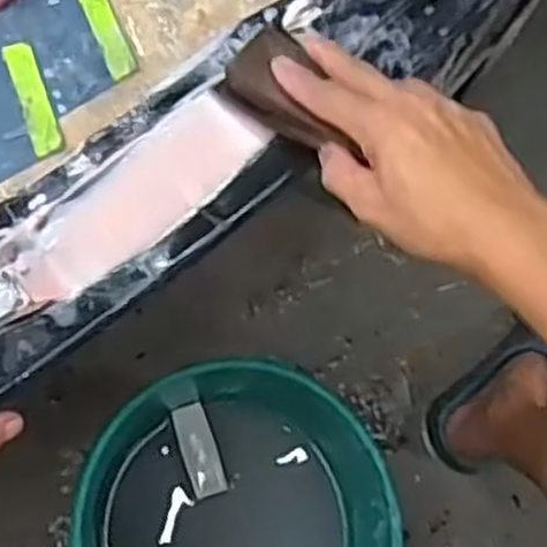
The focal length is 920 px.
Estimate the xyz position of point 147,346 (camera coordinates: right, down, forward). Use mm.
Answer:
(-151, 85, 1115)

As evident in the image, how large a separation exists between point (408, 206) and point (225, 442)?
564 millimetres

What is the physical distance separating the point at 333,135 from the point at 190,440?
53.2 cm

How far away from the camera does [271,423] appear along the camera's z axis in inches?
38.11

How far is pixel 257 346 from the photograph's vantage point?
1143 mm

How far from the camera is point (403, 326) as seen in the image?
1151mm

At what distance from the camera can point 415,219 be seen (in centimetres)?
44.8

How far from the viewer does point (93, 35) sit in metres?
0.592

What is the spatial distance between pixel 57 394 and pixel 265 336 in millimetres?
257

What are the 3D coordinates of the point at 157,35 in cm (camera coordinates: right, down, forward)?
(-7.8, -15.9, 59.7)

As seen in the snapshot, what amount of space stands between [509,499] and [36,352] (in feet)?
2.479

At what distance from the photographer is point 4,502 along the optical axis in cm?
105.7

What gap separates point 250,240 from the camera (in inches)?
45.34

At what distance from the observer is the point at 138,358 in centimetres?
111.1

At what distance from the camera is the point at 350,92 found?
1.595ft

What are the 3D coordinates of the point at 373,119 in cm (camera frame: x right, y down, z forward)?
(5.1, -7.9, 46.5)
